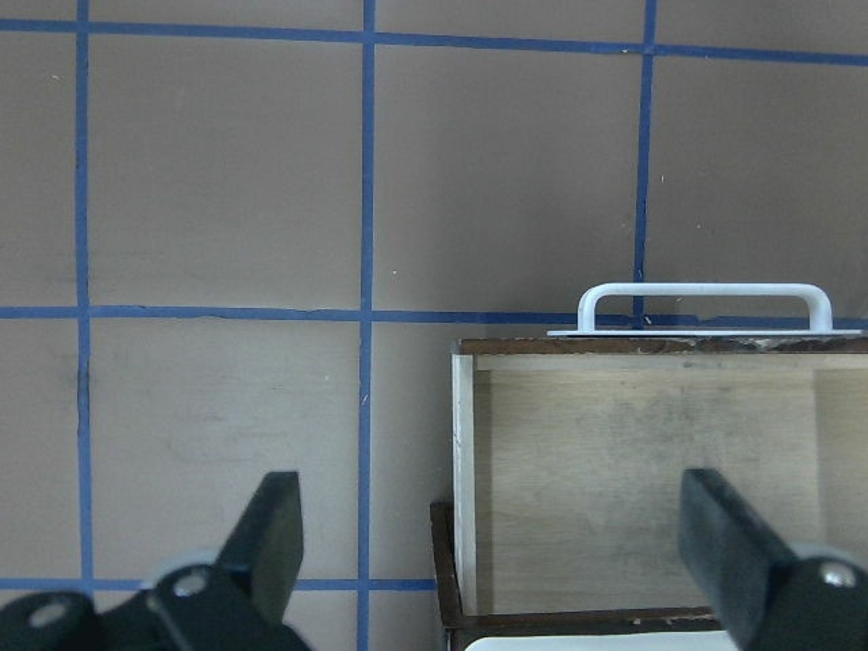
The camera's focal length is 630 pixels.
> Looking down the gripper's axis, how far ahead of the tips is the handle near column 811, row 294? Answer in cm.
26 cm more.
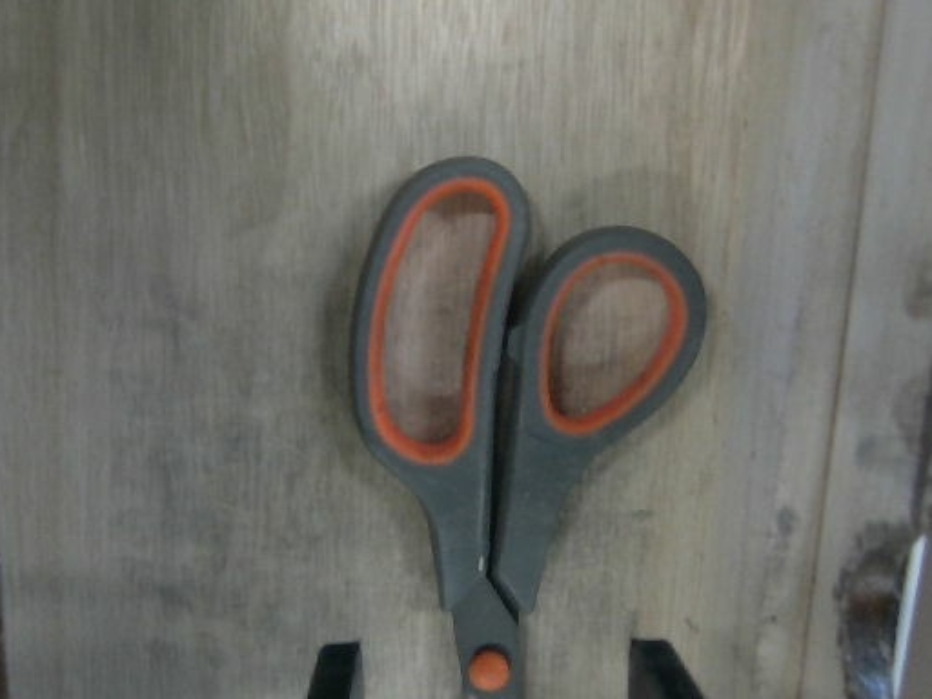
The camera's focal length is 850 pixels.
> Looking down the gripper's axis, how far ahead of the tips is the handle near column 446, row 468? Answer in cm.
4 cm more.
